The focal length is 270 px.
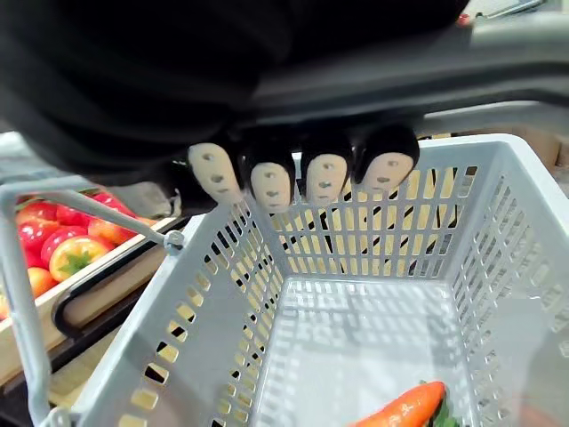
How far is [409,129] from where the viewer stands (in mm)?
70

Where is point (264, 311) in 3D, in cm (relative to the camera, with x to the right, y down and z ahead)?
(-1.6, 10.7, 32.7)

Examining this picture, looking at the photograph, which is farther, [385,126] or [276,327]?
[276,327]

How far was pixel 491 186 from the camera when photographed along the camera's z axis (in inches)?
8.95

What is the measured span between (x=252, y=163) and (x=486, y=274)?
0.252 metres

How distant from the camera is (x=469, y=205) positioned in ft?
0.810

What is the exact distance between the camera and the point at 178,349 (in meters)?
0.184

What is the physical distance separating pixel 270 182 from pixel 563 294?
14.2cm

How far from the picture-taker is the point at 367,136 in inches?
2.87

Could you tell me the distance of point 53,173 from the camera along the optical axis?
7.9 cm

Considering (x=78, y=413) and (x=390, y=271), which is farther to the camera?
(x=390, y=271)

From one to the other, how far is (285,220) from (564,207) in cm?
25.5

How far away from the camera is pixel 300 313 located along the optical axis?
13.61 inches

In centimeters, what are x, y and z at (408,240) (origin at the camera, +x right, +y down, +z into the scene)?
(14.7, 1.9, 30.1)

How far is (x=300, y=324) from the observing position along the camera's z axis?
1.106 ft

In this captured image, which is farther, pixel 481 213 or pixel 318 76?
pixel 481 213

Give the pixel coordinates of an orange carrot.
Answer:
(404,407)

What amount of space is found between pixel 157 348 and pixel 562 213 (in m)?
0.241
